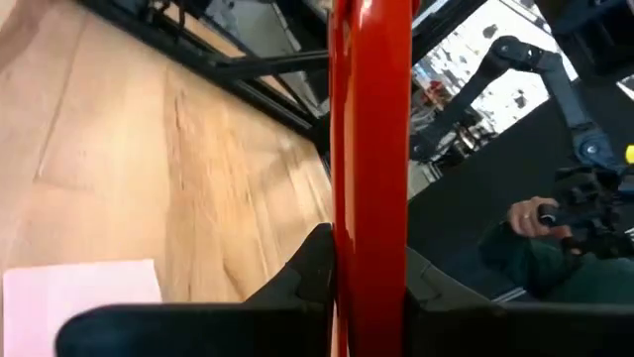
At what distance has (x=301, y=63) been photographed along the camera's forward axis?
50.0cm

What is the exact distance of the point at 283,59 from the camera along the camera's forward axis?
0.489m

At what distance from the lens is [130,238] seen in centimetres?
21.8

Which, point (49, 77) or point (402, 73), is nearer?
point (402, 73)

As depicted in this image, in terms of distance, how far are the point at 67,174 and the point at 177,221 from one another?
80 millimetres

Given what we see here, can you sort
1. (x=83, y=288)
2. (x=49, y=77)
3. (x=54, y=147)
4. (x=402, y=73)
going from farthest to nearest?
(x=49, y=77), (x=54, y=147), (x=83, y=288), (x=402, y=73)

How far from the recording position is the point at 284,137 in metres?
0.513

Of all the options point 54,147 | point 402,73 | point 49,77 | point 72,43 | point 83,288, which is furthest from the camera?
point 72,43

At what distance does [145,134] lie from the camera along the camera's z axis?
0.286 meters

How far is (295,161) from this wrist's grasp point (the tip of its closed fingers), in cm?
38.9

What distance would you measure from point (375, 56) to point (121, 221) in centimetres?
22.8

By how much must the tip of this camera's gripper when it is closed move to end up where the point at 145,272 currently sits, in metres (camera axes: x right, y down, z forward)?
(-0.125, 0.041, 0.101)

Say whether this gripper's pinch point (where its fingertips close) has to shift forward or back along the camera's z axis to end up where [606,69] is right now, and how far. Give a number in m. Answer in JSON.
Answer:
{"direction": "forward", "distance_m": 0.058}

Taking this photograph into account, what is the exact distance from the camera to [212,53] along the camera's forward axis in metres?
0.444

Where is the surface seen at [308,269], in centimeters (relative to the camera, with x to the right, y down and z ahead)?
(-0.2, 1.9, 7.1)

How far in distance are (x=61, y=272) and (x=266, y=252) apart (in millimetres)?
170

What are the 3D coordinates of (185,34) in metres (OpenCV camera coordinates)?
(-0.177, -0.194, 0.420)

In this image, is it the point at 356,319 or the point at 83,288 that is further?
the point at 83,288

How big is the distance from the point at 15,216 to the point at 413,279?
8.50 inches

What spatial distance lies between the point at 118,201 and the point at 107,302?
7.4 centimetres

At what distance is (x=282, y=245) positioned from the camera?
0.343m

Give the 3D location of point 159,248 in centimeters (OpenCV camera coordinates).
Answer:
(-11.5, 4.8, 23.0)

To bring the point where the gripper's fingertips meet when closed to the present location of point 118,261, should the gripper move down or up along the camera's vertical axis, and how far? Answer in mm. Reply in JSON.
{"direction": "down", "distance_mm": 32}

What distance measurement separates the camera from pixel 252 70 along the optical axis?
473 mm

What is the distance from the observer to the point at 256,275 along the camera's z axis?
287 mm

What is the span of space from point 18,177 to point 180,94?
7.90 inches

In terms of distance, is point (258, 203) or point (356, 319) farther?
point (258, 203)
